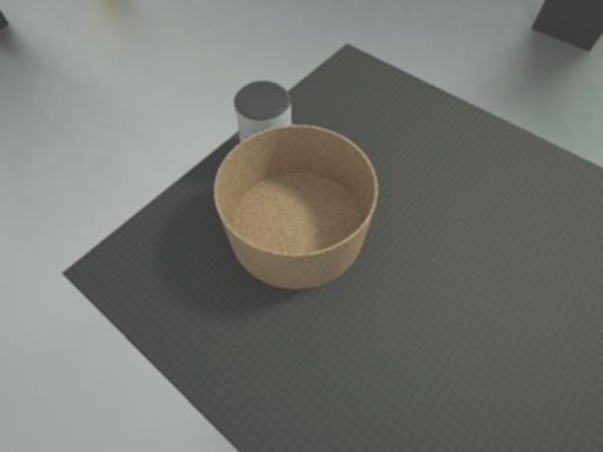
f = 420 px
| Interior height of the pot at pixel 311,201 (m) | 0.09 |
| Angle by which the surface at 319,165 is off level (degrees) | 87 |
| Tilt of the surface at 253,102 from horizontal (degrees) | 0 |
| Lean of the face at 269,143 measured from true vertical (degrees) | 2 |
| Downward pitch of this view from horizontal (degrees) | 58 |
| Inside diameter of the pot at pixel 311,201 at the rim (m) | 0.18 |
